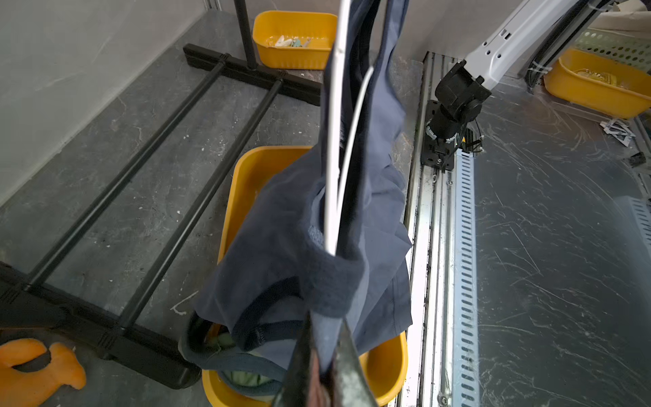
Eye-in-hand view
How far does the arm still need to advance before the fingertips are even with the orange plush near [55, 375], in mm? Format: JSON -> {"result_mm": 97}
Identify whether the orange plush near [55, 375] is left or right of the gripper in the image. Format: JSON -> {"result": "left"}
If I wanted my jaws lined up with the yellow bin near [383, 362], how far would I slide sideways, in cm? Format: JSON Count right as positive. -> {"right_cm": 7.8}
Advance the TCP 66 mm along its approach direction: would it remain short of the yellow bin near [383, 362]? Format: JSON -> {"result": true}
